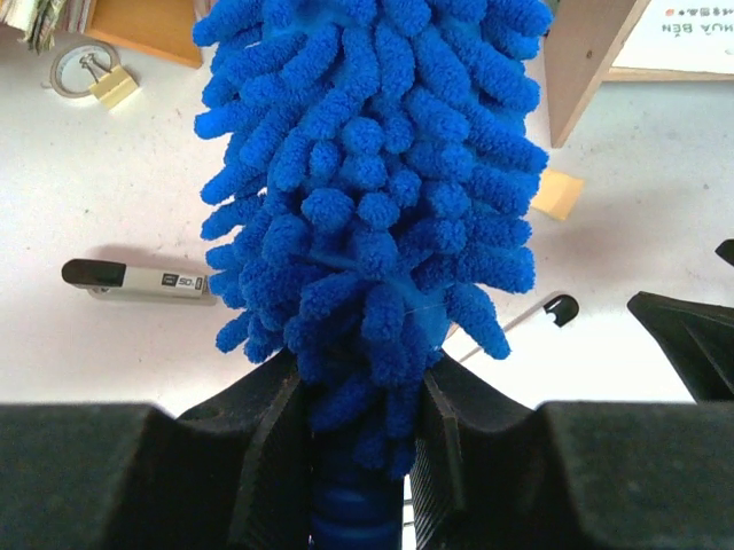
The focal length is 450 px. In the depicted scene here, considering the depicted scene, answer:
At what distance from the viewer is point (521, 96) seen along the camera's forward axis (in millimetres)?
99

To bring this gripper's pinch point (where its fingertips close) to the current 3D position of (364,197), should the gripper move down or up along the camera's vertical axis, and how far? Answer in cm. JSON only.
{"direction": "up", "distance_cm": 3.4}

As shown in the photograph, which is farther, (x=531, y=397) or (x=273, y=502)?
(x=531, y=397)

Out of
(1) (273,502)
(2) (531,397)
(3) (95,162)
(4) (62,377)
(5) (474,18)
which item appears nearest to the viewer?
(1) (273,502)

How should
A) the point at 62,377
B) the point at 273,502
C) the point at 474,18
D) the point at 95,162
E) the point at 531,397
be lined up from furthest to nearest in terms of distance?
the point at 95,162 > the point at 62,377 > the point at 531,397 > the point at 474,18 > the point at 273,502

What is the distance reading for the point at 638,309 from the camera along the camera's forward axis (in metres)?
0.276

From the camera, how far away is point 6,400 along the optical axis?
1.586ft

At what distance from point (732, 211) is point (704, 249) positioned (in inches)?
2.25

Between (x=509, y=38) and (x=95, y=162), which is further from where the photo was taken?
(x=95, y=162)

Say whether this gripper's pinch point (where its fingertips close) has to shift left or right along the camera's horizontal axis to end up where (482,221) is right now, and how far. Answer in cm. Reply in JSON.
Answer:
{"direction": "right", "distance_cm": 2.8}

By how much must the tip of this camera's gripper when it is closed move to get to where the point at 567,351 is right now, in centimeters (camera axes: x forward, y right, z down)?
(30.9, 20.6, 6.0)

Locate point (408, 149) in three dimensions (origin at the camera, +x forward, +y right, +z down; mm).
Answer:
(98, 9, -27)

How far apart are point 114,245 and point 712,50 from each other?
2.085 feet

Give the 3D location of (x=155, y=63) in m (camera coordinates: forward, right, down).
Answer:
(0.602, -0.286, -0.285)

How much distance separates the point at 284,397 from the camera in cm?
8.4

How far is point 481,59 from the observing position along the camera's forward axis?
9.7 centimetres

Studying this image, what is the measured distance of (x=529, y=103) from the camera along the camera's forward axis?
10.0 cm

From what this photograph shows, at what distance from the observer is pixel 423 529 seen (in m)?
0.094

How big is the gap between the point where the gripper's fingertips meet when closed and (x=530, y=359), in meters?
0.358

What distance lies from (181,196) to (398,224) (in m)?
0.502

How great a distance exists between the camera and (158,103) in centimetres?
58.2

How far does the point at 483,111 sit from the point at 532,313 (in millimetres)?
397

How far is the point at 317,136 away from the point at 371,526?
0.307 feet

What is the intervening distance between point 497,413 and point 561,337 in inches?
16.93

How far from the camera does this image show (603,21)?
0.390 meters

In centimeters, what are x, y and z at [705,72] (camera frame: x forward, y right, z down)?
(39.5, 30.0, -17.9)

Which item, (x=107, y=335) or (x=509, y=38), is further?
(x=107, y=335)
